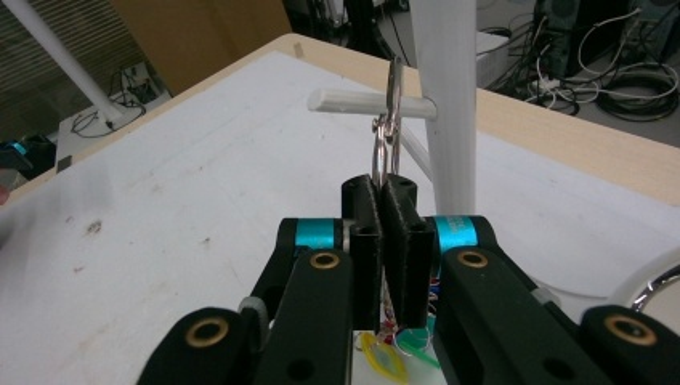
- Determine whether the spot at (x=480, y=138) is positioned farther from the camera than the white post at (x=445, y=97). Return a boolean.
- true
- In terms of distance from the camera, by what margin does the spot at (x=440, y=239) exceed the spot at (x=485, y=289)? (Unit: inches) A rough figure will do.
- 1 in
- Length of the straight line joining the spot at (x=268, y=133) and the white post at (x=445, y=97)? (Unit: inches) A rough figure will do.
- 12 in
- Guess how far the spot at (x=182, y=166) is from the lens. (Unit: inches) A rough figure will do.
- 16 in
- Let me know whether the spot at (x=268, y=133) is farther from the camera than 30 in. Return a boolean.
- false
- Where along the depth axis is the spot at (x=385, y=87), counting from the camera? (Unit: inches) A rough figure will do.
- 17 in
